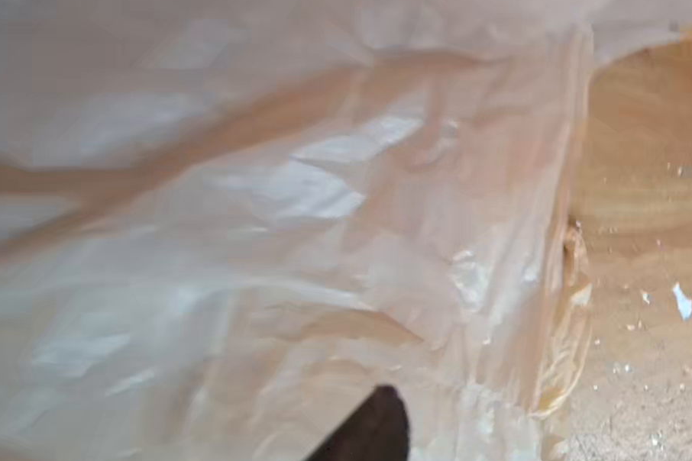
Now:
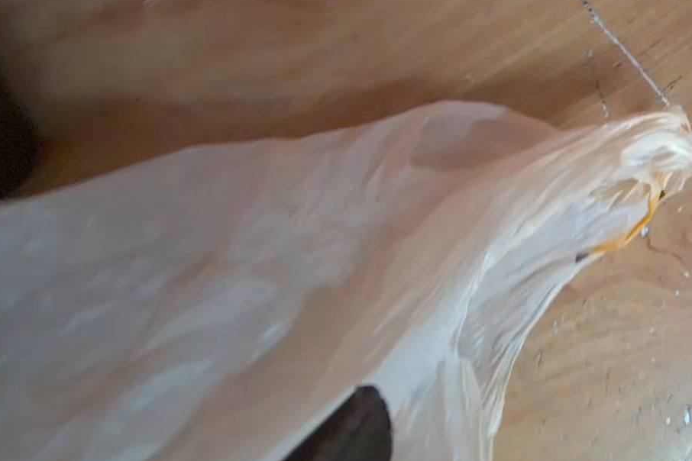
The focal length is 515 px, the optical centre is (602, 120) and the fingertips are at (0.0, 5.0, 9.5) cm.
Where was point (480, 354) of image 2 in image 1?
[595, 41]
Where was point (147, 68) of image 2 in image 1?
out of view
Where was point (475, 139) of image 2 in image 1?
out of view
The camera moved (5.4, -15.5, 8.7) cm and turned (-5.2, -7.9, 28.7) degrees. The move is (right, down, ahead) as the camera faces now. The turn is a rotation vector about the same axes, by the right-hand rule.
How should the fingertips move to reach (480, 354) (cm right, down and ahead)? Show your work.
In image 1: (595, 41)
Lens distortion: small
Corrected for the turn = (595, 41) rotated by (5.2, 7.9, -28.7) degrees = (614, -10)
Disparity in y = -10 - 354 = -364 px
Pixels from centre = -10 - 120 = -130 px
Depth = (focal length * move down - pixels from centre * move ahead) / disparity = (515 * (-15.5) - (-130) * 8.7) / (-364) = (-7982.5 - (-1131)) / (-364) = -6851.5 / (-364) = 18.8 cm
Right of the camera ≈ -4.5 cm
Down from the camera ≈ 8.0 cm
From the fingertips = (right, down, depth) - fingertips = (-4.5, 8.0, 18.8) - (0.0, 5.0, 9.5) = (-4.5, 3.0, 9.3) cm
Between the fingers? no
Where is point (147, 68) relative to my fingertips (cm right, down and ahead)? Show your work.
In image 1: out of view, so can't triangulate
Depth ≈ 21.3 cm
Right of the camera ≈ -18.9 cm
Down from the camera ≈ -2.0 cm
From the fingertips = (right, down, depth) - fingertips = (-18.9, -2.0, 21.3) - (0.0, 5.0, 9.5) = (-18.9, -7.0, 11.8) cm
Between the fingers? no
